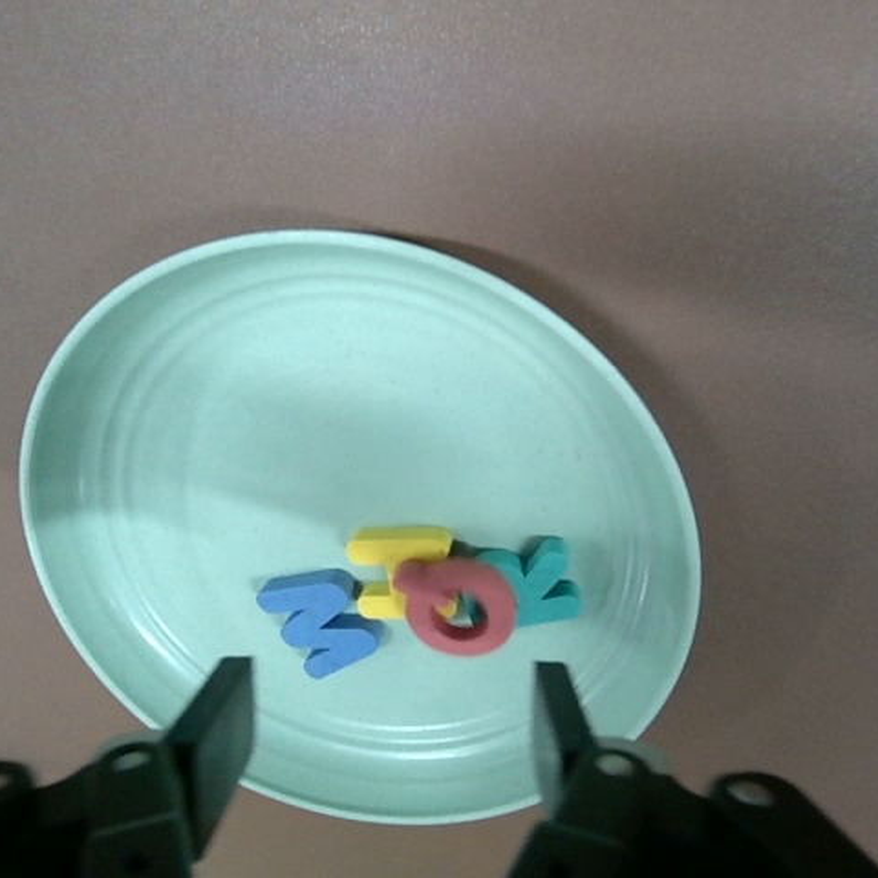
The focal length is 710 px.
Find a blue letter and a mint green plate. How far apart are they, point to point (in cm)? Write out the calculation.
Blue letter: pixel (321, 619), depth ~ 23.2 cm
Mint green plate: pixel (286, 396), depth ~ 21.0 cm
Gap in the image plane ~ 7.2 cm
Depth gap = 23.2 - 21.0 = 2.2 cm
Distance = sqrt(gap in the image plane**2 + depth gap**2) = sqrt(7.2**2 + 2.2**2) = 7.5 cm
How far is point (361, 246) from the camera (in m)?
0.164
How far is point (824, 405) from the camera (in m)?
0.188
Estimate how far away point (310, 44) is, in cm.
17.3
